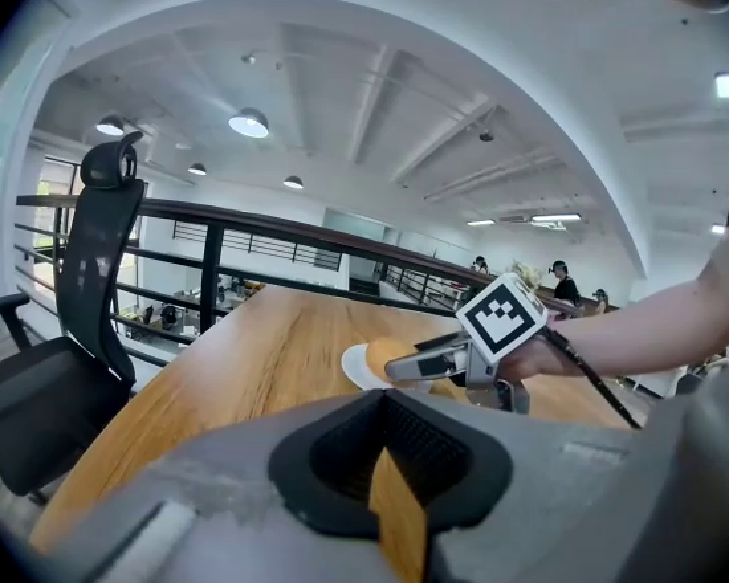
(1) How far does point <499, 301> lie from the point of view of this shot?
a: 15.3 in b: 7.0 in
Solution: b: 7.0 in
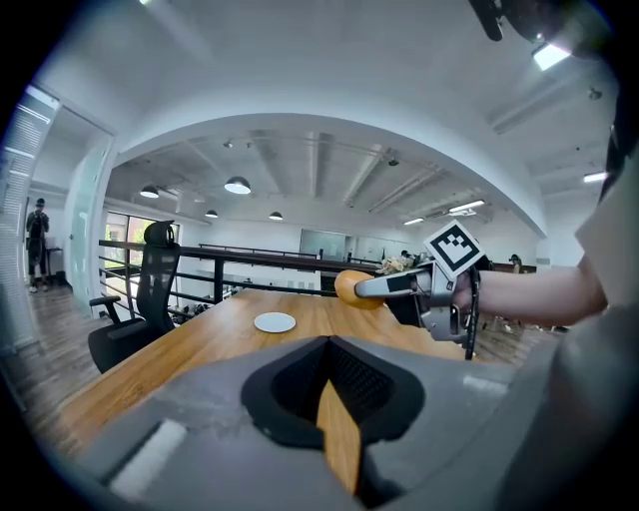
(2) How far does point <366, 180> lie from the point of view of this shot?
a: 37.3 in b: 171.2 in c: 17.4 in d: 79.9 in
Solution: b: 171.2 in
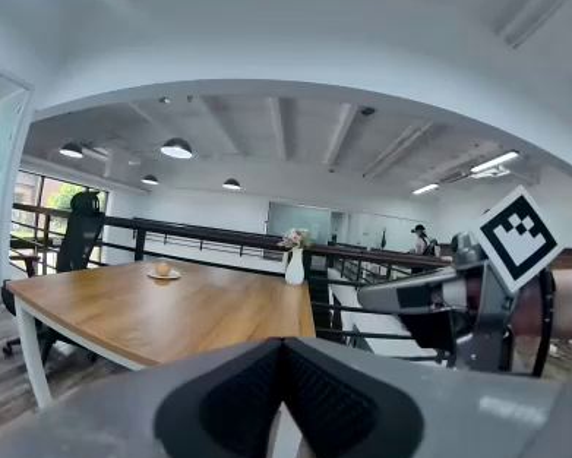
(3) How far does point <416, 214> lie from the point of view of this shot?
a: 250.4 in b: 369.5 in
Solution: a: 250.4 in
